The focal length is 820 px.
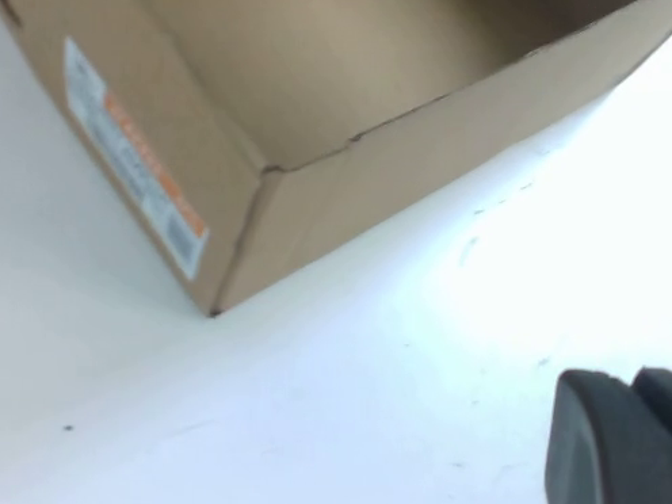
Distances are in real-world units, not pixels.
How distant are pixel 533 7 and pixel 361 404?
298 millimetres

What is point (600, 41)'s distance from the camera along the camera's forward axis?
15.07 inches

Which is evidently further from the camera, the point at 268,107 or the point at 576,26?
the point at 576,26

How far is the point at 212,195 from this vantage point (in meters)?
0.298

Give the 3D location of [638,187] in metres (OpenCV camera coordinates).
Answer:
(0.178, -0.038, 0.495)

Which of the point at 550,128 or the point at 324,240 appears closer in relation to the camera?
the point at 324,240

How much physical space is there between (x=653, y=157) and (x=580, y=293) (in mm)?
117

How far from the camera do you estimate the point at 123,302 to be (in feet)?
1.229

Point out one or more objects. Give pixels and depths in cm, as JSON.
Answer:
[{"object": "label", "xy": [132, 164], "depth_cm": 34.9}]

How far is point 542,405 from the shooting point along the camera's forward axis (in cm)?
41.0

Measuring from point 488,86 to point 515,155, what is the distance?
0.525 feet

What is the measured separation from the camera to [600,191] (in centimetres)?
48.6

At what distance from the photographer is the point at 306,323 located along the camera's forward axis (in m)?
0.395

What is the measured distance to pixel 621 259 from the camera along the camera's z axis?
0.466 m

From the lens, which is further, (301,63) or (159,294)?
(301,63)

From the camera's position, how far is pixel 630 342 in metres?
0.442

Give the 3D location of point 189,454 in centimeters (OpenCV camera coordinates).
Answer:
(-6.3, 8.7, 35.2)

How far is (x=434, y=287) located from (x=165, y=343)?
0.140 metres
